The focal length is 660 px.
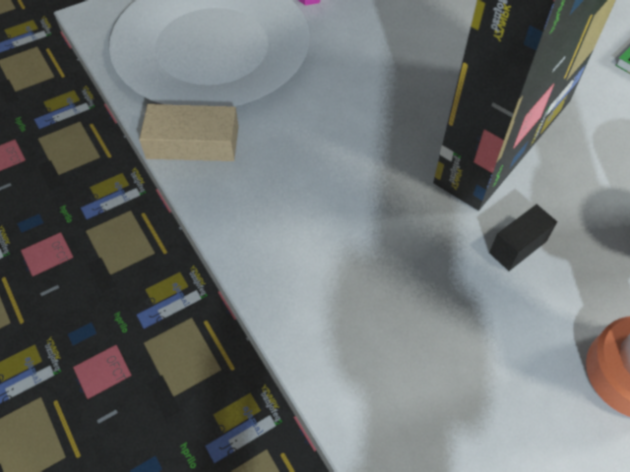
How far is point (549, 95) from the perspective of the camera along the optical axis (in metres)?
0.614

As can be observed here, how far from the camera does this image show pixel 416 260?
2.039ft

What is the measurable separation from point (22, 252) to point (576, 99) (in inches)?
49.14

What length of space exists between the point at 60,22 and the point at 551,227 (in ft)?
2.025

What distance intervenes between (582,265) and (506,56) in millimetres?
232

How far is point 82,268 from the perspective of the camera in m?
1.487

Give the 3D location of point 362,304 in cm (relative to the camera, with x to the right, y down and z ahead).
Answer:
(4.4, 6.2, 59.7)

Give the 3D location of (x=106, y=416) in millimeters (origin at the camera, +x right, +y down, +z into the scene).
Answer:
(-408, 355, 1307)

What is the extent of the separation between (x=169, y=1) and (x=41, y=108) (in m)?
1.085

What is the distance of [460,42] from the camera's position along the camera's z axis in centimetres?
78.5

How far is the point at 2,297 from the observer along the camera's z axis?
4.759 feet

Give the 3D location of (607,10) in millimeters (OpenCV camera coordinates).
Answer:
(277, -214, 610)

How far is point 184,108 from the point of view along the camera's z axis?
26.94 inches

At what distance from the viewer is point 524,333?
58.0 centimetres

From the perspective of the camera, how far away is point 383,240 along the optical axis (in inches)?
24.95

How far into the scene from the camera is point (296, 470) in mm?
1247

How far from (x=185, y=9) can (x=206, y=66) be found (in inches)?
4.03
